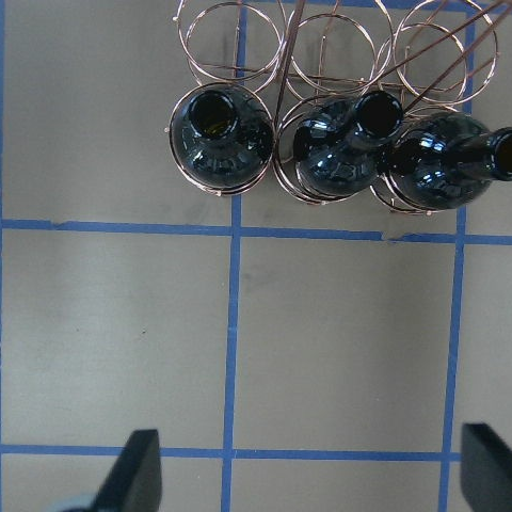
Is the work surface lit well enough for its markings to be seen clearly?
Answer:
Yes, the lighting is sufficient for the lines on the surface to be seen clearly.
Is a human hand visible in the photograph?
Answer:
No, none is visible.
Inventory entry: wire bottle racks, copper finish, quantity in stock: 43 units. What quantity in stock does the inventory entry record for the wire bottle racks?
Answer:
43 units.
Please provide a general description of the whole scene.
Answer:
A copper-coloured wire rack holding three dark glass bottles stands on a grey surface marked with a grid of blue lines. Other rings of the rack are empty, and much of the surface is clear. Dark, blurred shapes that appear to be gripper fingers intrude at the lower corners.
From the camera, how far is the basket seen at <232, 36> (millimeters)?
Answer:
Around 500 mm.
